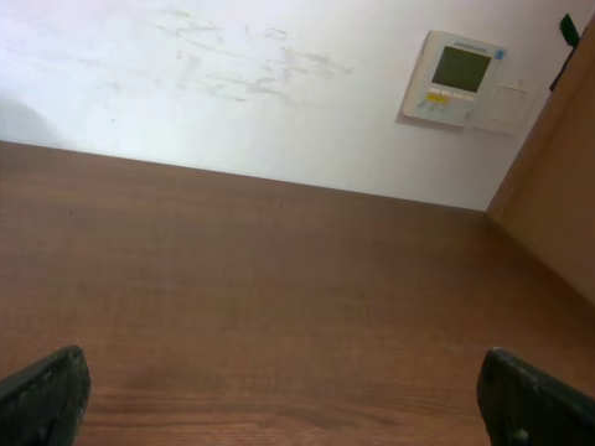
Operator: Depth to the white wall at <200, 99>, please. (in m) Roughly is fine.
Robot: 0.56
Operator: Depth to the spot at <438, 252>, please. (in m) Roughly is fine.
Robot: 0.57
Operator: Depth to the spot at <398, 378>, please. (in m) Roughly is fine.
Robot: 0.34
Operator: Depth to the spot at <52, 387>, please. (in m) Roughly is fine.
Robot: 0.08
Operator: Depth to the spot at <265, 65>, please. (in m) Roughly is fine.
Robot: 0.56
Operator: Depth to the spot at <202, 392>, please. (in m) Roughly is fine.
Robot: 0.28
